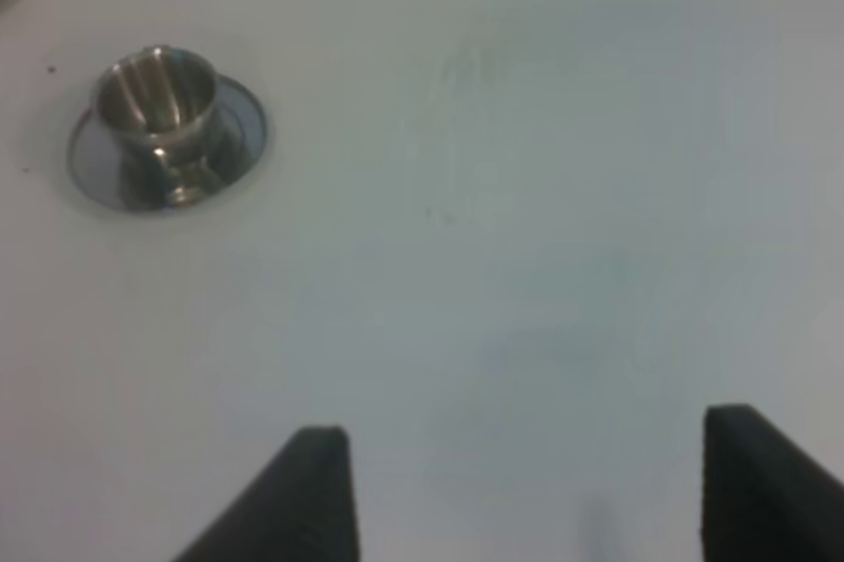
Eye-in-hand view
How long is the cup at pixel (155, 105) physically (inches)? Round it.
3
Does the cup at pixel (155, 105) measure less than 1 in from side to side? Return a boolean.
False
